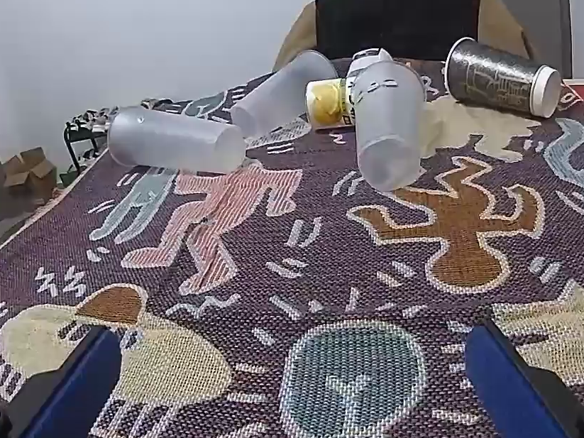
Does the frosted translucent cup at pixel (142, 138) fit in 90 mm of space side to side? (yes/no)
Yes
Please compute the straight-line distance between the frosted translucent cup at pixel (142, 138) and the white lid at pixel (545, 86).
489 mm
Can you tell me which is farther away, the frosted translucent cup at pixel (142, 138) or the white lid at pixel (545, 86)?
The frosted translucent cup
